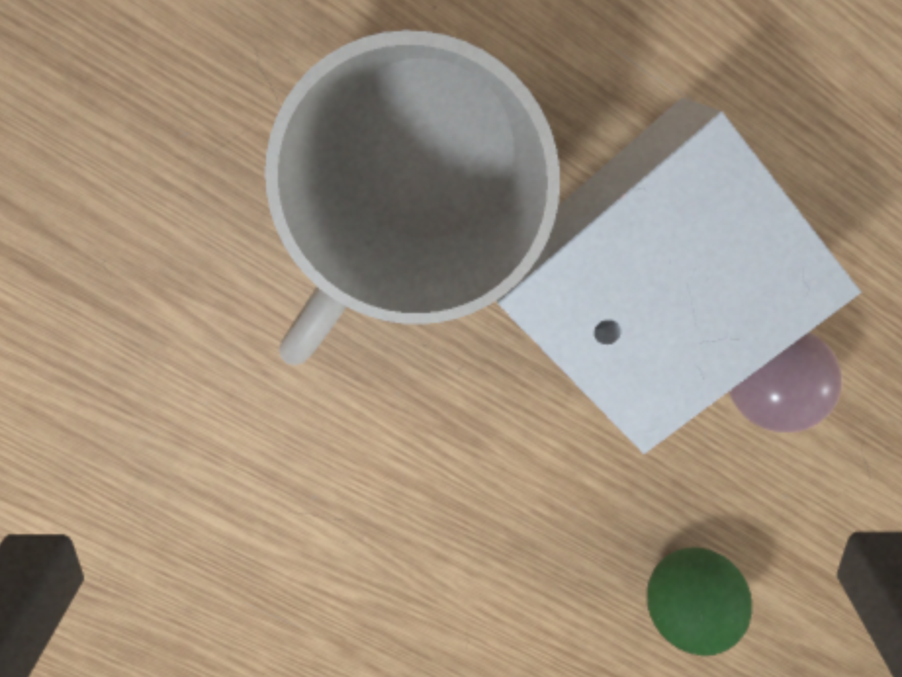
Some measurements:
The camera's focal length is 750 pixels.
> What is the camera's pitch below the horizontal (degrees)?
67
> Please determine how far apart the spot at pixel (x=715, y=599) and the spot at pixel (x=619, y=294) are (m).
0.139
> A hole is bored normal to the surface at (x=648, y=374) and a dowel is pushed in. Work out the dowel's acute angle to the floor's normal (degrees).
0
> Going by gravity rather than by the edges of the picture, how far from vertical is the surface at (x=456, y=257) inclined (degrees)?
8
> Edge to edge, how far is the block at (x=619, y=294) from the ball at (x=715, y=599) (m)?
0.071
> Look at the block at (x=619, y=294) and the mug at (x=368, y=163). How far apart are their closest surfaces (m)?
0.008
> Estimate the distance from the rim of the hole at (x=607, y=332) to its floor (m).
0.014
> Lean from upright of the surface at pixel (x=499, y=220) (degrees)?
10
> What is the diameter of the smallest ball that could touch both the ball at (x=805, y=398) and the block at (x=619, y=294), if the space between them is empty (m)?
0.005
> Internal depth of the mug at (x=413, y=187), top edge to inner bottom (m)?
0.061
